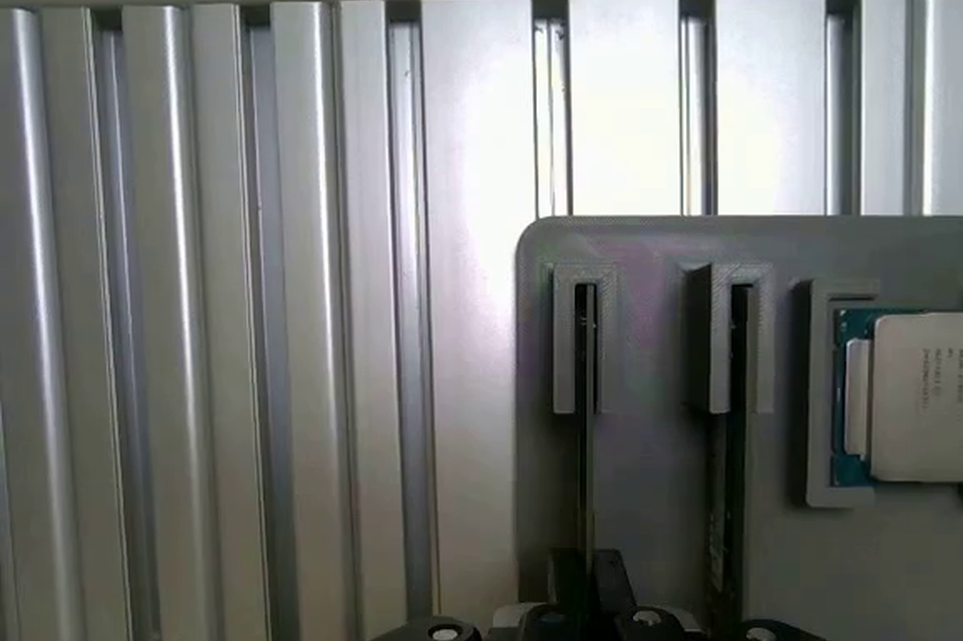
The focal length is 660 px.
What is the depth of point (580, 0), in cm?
17.6
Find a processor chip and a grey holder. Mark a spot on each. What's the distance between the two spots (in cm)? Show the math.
Processor chip: at (948, 397), depth ~ 16.0 cm
Grey holder: at (650, 493), depth ~ 17.6 cm
Gap across the image ~ 7.6 cm
Depth gap = 17.6 - 16.0 = 1.6 cm
Total distance = sqrt(gap across the image**2 + depth gap**2) = sqrt(7.6**2 + 1.6**2) = 7.8 cm
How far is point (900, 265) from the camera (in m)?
0.17
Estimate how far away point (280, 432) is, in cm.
18.3
